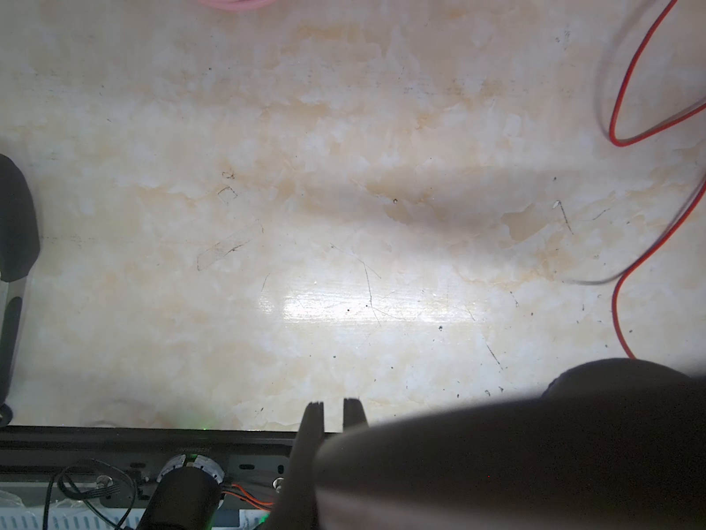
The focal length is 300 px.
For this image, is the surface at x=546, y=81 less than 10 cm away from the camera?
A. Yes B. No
B.
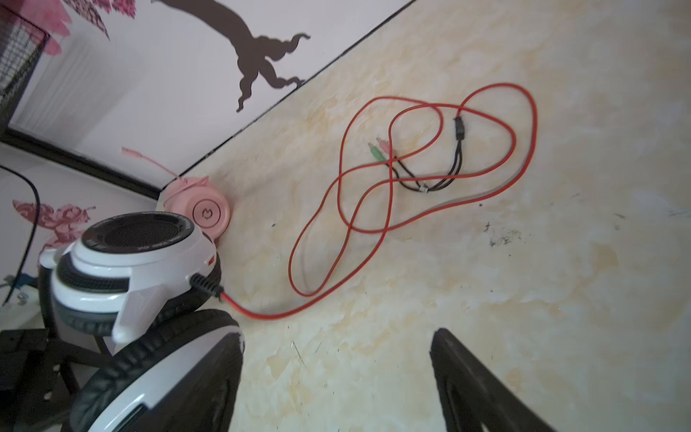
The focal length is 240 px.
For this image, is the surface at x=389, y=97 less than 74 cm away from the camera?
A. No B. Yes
B.
